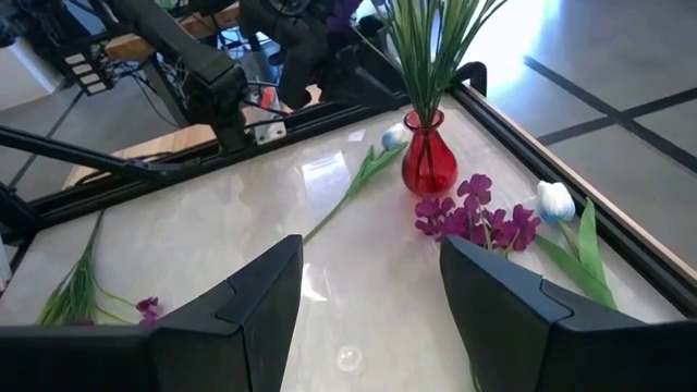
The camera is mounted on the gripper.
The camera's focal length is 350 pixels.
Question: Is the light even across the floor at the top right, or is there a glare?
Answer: There is a bright glare on part of the floor at the top right.

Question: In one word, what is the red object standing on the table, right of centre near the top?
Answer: Vase

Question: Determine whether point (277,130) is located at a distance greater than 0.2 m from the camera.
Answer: yes

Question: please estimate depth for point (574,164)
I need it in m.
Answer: around 1.553 m

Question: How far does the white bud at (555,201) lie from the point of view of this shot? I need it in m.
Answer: around 0.357 m

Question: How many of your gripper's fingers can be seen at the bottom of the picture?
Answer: Two gripper fingers can be seen.

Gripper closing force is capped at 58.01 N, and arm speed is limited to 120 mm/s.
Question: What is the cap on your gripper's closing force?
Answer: My gripper's closing force is capped at 58.01 N.

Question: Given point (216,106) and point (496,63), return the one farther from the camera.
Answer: point (496,63)

